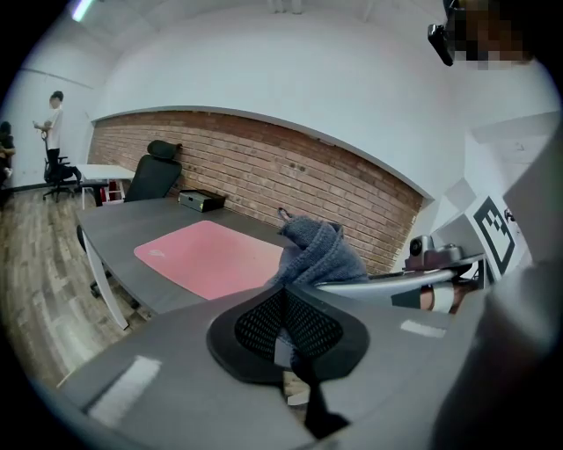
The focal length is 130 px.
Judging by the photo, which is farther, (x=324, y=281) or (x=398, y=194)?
(x=398, y=194)

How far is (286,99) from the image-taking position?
25.31 inches

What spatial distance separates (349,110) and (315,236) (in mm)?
955

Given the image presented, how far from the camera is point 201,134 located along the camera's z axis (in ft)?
2.772

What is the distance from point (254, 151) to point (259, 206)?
391mm

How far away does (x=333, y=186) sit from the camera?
87.4cm

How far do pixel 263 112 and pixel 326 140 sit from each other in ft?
1.423

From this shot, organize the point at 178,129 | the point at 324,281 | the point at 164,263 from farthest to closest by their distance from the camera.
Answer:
the point at 178,129, the point at 164,263, the point at 324,281

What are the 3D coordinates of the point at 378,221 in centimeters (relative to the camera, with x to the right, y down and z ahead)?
(73.4, -0.7, 90.1)

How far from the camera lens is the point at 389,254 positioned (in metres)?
0.948

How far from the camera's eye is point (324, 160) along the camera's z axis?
2.765 feet

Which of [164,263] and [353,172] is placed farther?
[353,172]

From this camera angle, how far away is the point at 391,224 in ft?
2.947

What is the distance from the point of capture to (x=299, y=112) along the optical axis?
659 millimetres

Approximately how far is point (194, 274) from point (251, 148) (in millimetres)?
863

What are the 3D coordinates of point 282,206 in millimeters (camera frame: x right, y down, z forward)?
(-7, -112, 922)

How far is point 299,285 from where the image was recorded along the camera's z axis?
104mm

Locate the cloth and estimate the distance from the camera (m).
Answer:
[317, 250], 0.095 m
